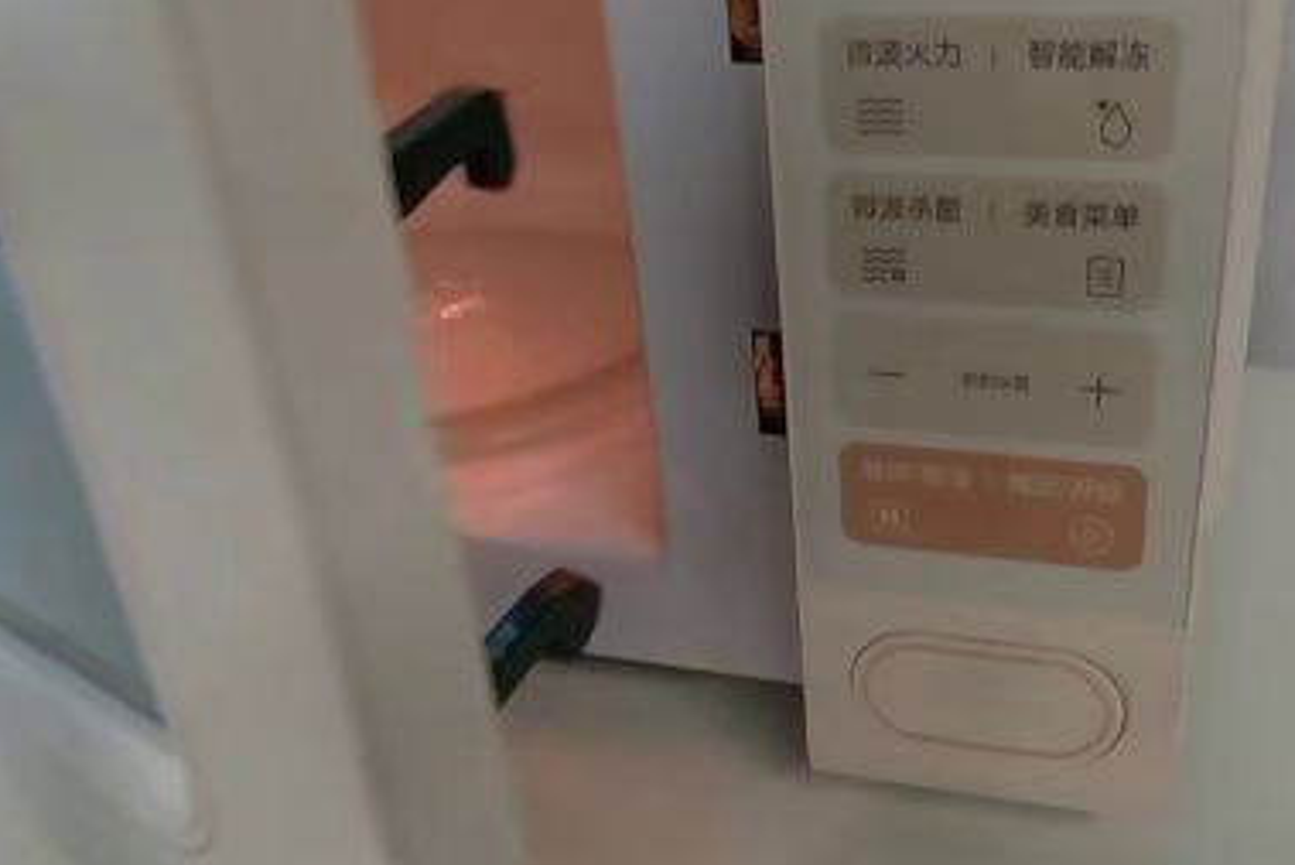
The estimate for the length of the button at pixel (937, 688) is 5.6 centimeters.
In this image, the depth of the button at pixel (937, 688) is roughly 28.1 centimeters.
